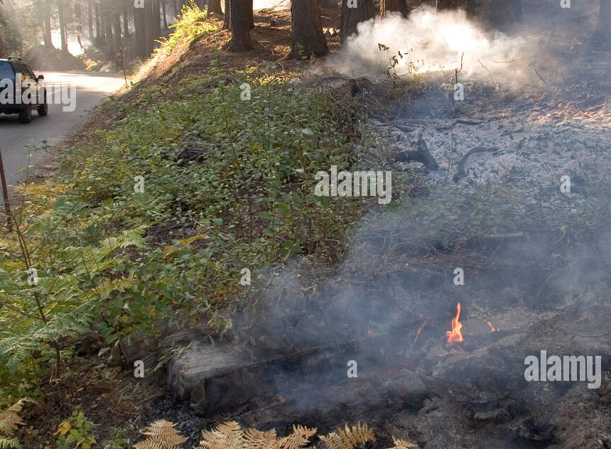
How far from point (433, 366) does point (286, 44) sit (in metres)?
13.7

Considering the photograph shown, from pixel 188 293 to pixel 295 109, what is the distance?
5.01 m

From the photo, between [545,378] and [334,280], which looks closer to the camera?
[545,378]

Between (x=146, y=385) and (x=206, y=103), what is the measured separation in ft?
25.4

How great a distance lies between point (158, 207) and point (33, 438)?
11.1 feet

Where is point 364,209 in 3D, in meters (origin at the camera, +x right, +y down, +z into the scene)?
(0.66, -0.17, 6.69)

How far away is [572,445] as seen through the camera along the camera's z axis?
3.66m

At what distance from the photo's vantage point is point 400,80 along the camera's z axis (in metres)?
10.8

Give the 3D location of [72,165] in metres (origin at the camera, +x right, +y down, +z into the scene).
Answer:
(-4.08, -1.05, 11.07)

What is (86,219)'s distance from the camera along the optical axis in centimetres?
721

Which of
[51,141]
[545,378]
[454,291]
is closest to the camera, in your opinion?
[545,378]

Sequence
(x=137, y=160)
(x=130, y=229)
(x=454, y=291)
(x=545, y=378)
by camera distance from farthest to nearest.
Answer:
(x=137, y=160)
(x=130, y=229)
(x=454, y=291)
(x=545, y=378)

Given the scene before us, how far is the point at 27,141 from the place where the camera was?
15.1 metres

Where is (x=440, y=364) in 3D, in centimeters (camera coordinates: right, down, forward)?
(101, 105, 450)

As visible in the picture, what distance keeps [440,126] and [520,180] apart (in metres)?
2.28

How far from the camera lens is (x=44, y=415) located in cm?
460

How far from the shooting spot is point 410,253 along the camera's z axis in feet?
18.8

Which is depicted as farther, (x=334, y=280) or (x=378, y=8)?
(x=378, y=8)

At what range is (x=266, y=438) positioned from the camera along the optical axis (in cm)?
373

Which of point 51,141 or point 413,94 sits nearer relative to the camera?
point 413,94

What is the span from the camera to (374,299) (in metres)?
5.09

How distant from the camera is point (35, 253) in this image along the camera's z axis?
614 cm

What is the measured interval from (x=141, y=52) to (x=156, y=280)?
42.4 meters
